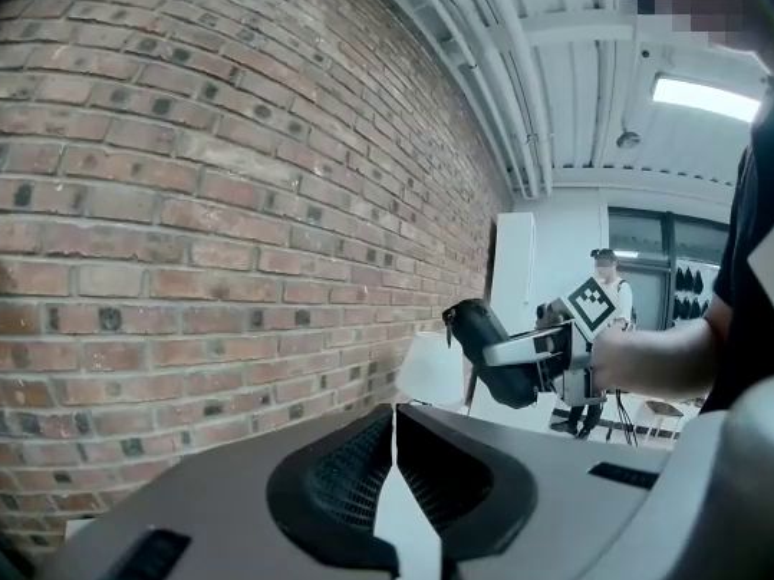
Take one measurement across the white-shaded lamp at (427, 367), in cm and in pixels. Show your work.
Physical span ≈ 18.0 cm
Endpoints: (402, 363), (462, 373)
Span in pixels = √((462 - 402)² + (373 - 363)²) = 61 px
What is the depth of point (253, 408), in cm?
39.2
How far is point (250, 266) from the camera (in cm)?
37.4
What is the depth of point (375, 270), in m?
0.649
